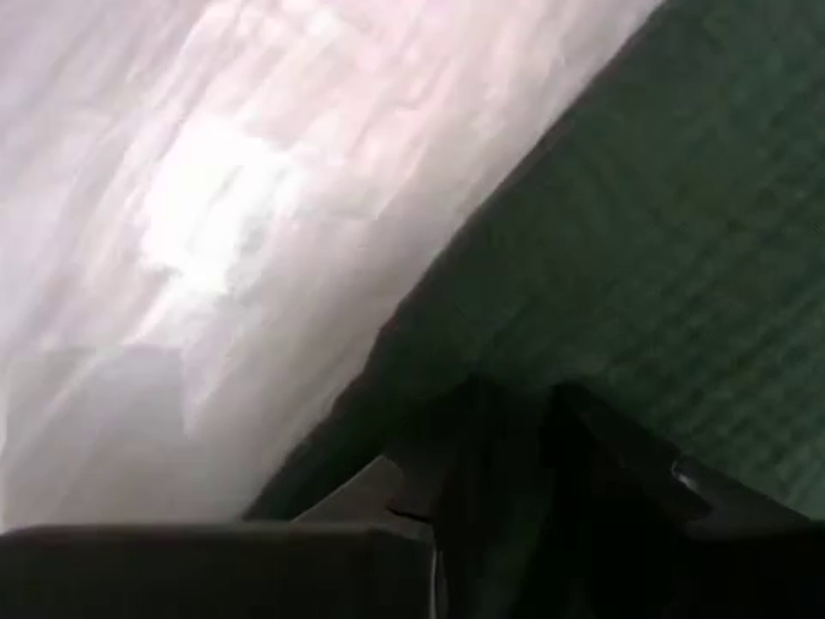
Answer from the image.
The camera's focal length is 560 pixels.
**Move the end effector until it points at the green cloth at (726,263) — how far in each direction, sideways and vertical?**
It needs 3.7 cm right and 3.1 cm up.

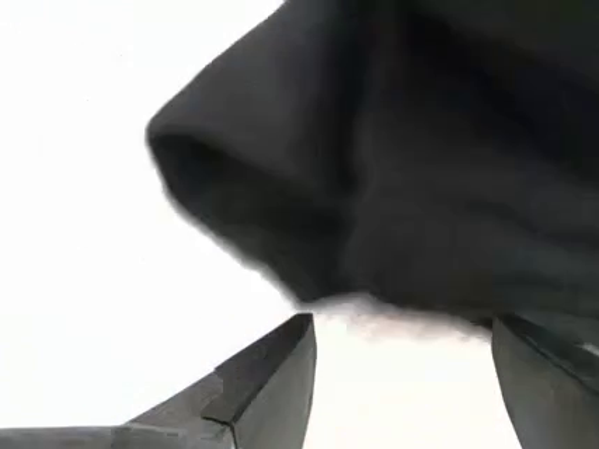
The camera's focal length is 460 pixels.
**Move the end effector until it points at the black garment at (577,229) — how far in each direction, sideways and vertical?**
It needs 5.9 cm right and 1.4 cm up.

